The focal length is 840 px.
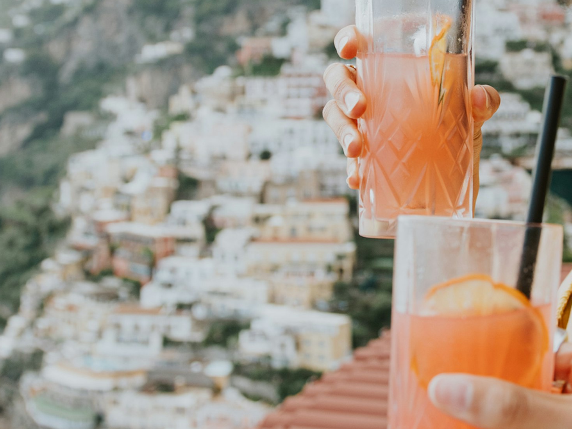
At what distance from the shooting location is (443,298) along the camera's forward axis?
66 cm

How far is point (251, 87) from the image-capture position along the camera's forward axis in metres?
39.0

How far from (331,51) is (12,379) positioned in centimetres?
1854

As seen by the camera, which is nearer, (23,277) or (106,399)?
(106,399)

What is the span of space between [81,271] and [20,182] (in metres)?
14.9

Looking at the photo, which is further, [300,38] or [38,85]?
[38,85]

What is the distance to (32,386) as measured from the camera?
28382 millimetres

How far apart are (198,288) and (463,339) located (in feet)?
96.0

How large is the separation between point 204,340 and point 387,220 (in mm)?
27470

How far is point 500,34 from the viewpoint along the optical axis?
111 ft

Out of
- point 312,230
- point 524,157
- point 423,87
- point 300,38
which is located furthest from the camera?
point 300,38

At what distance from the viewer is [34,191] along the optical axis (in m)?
40.6

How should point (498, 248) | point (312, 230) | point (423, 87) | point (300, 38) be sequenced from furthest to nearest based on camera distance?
point (300, 38), point (312, 230), point (423, 87), point (498, 248)

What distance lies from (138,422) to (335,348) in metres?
6.49

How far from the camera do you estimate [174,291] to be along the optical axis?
98.1ft

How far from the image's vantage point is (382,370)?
4300 mm

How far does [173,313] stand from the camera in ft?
94.5

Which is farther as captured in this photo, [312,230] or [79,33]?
[79,33]

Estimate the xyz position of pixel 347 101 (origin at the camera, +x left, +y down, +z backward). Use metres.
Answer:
(-0.09, -0.16, -1.16)

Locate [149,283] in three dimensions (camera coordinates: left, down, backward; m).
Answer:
(4.98, 2.42, -30.79)

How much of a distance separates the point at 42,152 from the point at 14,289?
14.3 metres

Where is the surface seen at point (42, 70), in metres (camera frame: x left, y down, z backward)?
(14.80, -8.78, -49.95)

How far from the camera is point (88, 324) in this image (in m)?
29.5
